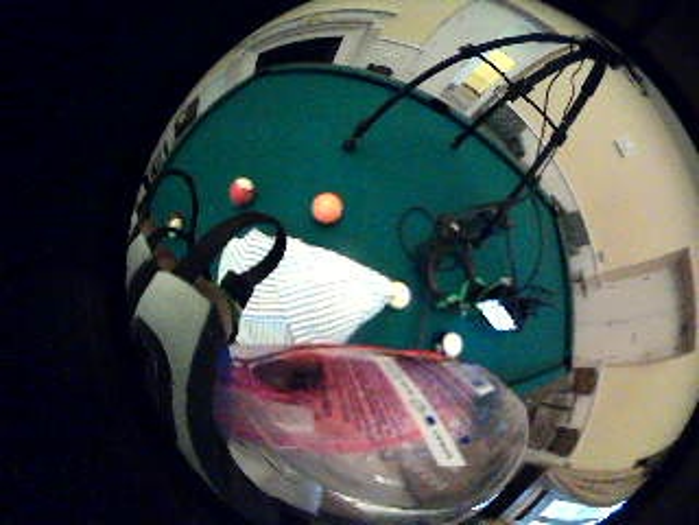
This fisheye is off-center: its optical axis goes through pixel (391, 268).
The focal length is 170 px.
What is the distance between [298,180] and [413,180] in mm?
300

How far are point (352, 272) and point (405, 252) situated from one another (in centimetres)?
14.0

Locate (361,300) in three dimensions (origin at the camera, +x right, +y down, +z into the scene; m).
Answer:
(-0.051, 0.056, 0.281)

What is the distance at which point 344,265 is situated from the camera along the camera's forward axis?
28.2 centimetres

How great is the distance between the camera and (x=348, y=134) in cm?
37.9

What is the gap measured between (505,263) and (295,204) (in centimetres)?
60.4

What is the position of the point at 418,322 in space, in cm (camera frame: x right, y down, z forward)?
(6.0, 12.0, 35.3)

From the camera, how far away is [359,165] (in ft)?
1.230

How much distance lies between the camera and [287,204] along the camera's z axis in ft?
0.975

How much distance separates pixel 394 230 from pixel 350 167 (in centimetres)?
19.8

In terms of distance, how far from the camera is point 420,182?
1.422 ft

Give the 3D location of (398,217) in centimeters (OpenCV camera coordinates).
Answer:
(1.8, -12.1, 38.5)

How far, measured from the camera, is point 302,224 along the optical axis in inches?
11.97

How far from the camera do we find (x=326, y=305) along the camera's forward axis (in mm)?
265

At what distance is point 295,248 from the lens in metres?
0.268

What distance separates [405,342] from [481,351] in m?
0.223

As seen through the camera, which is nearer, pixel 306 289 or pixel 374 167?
pixel 306 289

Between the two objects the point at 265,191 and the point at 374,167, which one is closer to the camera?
the point at 265,191

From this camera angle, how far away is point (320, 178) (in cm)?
33.3

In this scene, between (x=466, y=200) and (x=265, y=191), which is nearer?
(x=265, y=191)

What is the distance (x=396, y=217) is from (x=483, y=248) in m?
0.274
